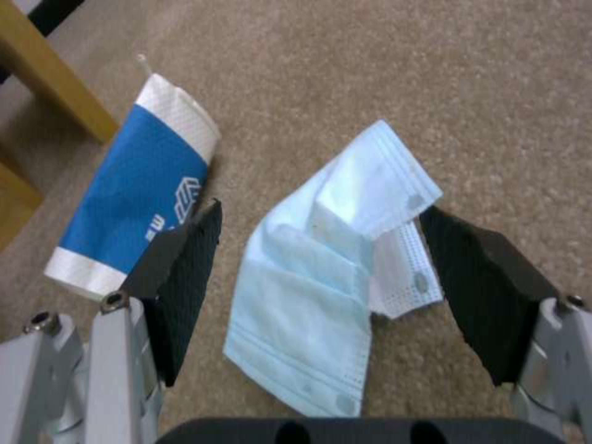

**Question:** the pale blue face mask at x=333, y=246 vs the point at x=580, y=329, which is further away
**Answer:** the pale blue face mask at x=333, y=246

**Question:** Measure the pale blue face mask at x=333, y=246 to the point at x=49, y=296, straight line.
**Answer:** 28.3 centimeters

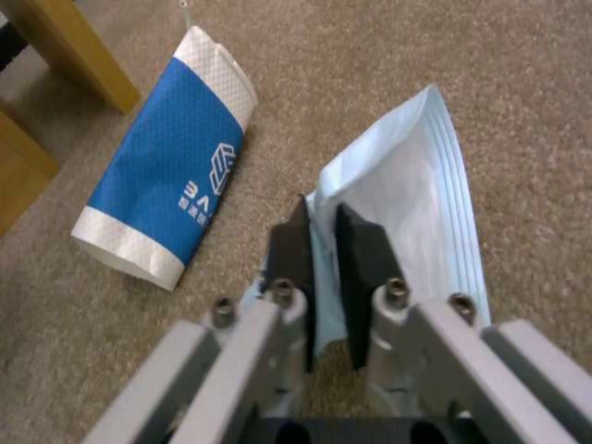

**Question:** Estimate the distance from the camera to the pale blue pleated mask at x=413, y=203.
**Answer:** 14.2 centimeters

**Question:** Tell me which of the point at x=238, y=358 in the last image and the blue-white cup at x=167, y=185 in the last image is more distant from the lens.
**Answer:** the blue-white cup at x=167, y=185 in the last image

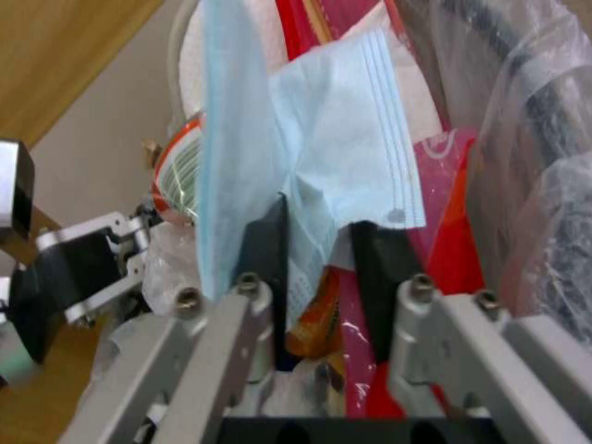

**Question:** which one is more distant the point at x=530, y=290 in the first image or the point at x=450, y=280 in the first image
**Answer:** the point at x=450, y=280 in the first image

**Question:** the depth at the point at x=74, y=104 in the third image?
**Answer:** 23.1 centimeters

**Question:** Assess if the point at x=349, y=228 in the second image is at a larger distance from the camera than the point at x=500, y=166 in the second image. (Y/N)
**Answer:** N

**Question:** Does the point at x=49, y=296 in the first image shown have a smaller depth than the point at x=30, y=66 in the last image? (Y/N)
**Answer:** N

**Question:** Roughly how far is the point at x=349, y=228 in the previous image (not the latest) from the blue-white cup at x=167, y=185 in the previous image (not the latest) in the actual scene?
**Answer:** 12.1 centimeters

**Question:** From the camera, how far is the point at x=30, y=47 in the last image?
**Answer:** 20.6 centimeters

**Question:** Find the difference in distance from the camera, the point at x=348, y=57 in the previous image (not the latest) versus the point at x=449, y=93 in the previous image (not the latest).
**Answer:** 5.3 centimeters

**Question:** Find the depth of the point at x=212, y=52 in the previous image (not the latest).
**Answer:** 18.8 centimeters

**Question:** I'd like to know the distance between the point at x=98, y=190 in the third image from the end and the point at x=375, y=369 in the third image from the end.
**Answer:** 18.1 centimeters

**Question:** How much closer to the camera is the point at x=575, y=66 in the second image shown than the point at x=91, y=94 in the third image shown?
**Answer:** 8.5 centimeters

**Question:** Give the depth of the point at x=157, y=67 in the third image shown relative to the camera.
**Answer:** 26.1 centimeters

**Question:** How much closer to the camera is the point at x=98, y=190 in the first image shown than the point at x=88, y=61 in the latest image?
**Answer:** 3.2 centimeters

